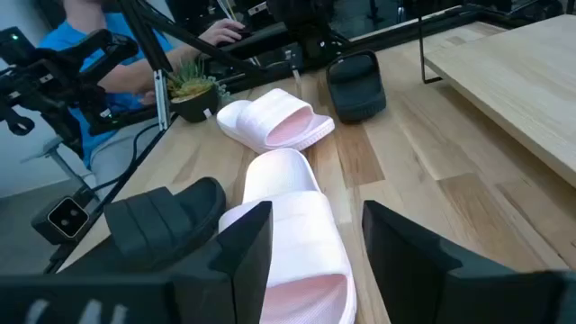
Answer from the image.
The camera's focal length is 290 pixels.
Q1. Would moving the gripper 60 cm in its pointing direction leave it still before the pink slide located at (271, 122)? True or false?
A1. false

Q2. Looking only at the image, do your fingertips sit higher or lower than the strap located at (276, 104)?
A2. lower

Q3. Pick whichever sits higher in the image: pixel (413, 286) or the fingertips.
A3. the fingertips

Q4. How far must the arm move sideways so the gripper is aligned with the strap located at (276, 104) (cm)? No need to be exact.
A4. left 4 cm

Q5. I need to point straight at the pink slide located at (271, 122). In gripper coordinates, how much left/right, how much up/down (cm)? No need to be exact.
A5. left 4 cm, down 4 cm

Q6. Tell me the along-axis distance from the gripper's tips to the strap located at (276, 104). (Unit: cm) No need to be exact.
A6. 33 cm

